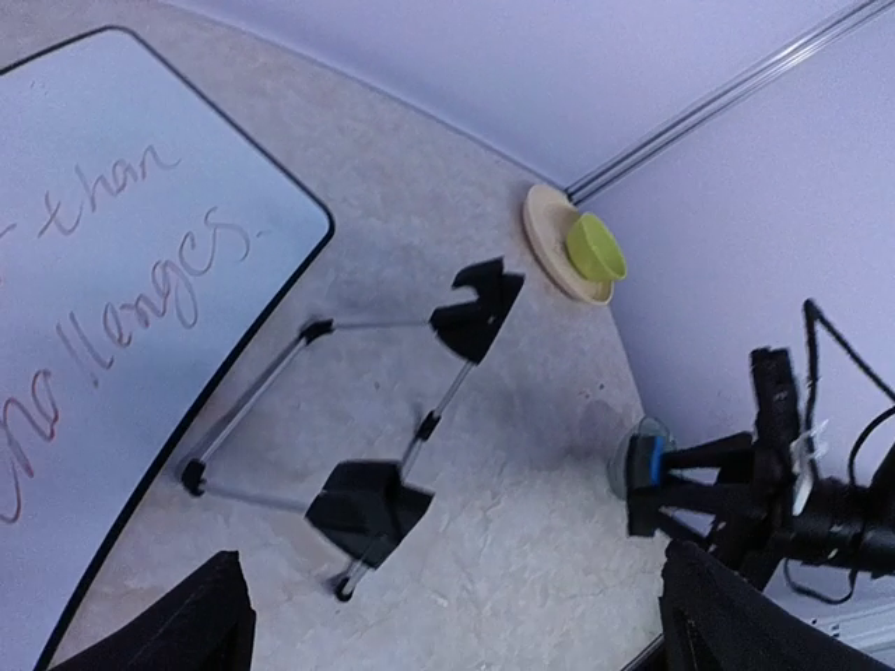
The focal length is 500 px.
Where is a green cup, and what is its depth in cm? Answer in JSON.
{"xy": [589, 236], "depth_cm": 72.8}
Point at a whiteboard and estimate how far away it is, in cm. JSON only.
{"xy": [157, 234], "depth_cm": 28.9}
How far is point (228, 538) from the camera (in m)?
0.247
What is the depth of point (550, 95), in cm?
67.0
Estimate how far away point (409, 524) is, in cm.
17.1
